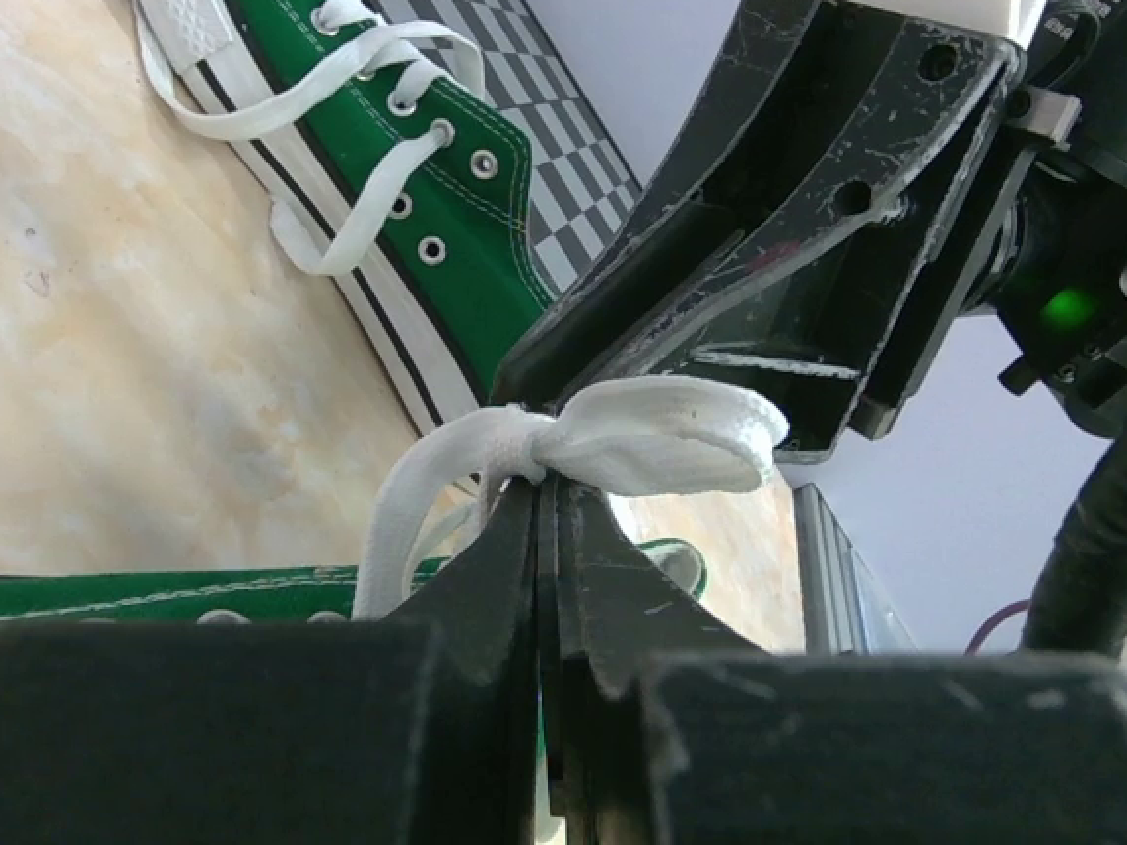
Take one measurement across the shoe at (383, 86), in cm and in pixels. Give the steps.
True size: about 8.3 cm
Edges: (262, 181), (453, 32)
Size in the image = sqrt((453 - 262)^2 + (181 - 32)^2) = 242 px
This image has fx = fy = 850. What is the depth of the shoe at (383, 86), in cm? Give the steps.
Distance from the camera = focal length * true size / size in the image = 850 * 8.3 / 242 = 29.2 cm
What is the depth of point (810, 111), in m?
0.202
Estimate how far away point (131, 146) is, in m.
0.238
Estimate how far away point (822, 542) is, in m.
0.731
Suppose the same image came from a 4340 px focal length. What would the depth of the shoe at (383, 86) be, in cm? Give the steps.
Distance from the camera = focal length * true size / size in the image = 4340 * 8.3 / 242 = 148.9 cm
